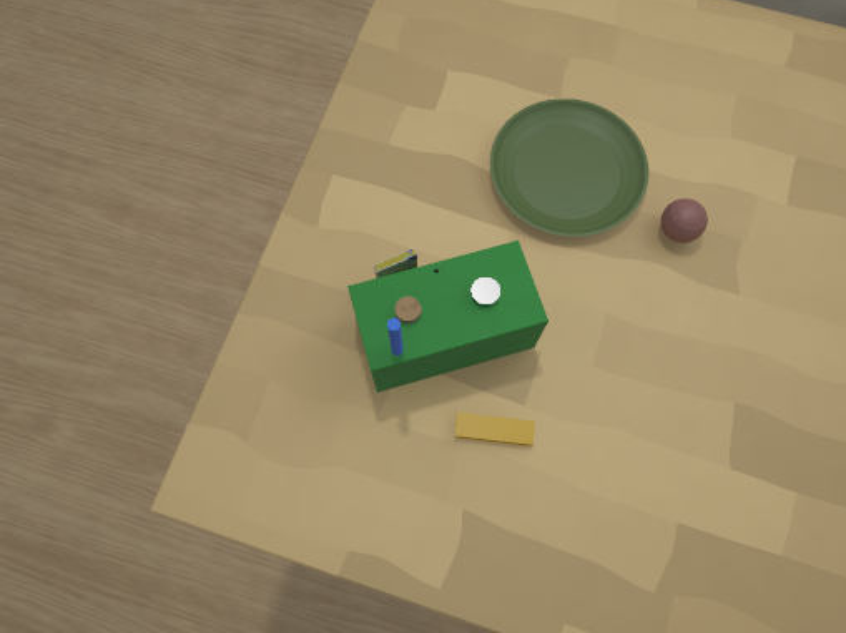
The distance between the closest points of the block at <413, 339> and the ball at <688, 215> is 155 millimeters.
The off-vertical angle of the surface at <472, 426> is 90°.
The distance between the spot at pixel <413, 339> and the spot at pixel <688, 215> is 291 millimeters.
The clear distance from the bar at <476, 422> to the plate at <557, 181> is 182 millimeters.
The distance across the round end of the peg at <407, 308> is 22 millimeters.
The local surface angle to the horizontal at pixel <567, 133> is 2°.
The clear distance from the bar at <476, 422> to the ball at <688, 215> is 224 millimeters.
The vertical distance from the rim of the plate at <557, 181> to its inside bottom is 13 millimeters.
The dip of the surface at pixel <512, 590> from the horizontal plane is 0°.
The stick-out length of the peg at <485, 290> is 8 millimeters.
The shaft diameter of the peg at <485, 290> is 24 millimeters.
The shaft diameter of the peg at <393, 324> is 10 millimeters.
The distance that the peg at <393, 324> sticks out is 66 millimeters.
